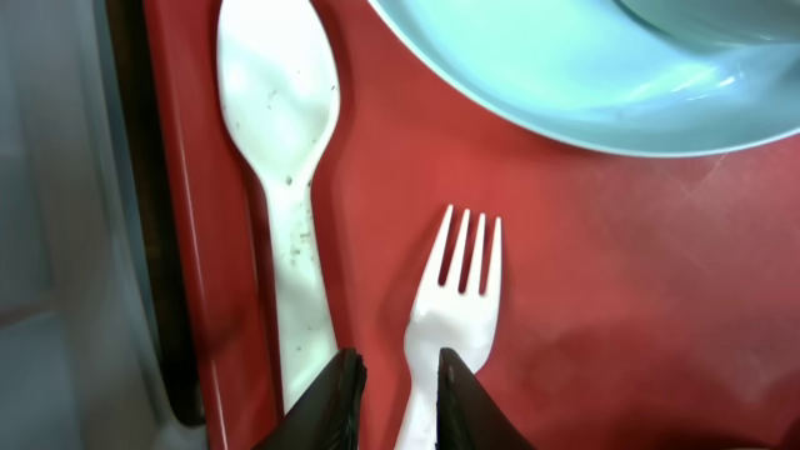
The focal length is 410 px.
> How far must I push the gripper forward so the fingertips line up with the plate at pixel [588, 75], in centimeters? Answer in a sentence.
The fingertips would draw even with the plate at pixel [588, 75] after a forward move of 5.1cm.
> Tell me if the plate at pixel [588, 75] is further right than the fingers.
Yes
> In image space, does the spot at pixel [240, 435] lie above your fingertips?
No.
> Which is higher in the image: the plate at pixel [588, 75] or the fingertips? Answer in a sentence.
In the image, the plate at pixel [588, 75] appears higher than the fingertips.
